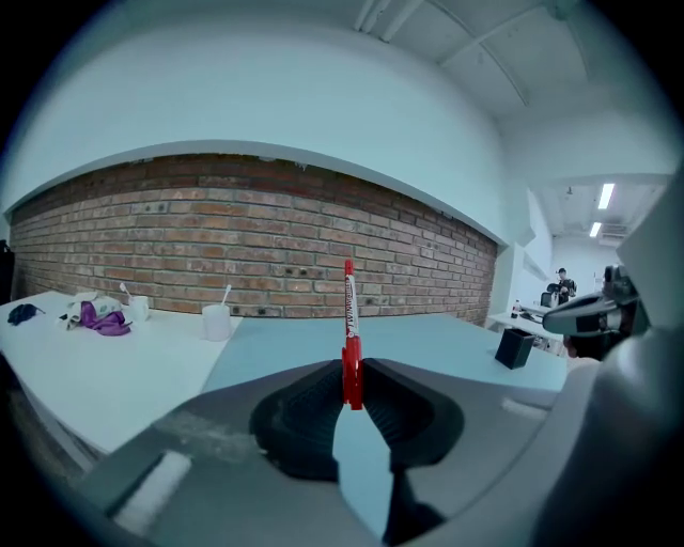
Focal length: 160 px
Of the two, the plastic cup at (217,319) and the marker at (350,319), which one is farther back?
The plastic cup

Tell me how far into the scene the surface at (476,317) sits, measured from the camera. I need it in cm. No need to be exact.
Around 123 centimeters

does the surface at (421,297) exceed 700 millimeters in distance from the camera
Yes

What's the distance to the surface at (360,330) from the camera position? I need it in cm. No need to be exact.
Around 63 centimeters

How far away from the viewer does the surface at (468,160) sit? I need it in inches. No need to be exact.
Around 32 inches

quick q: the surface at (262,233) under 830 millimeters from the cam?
Yes

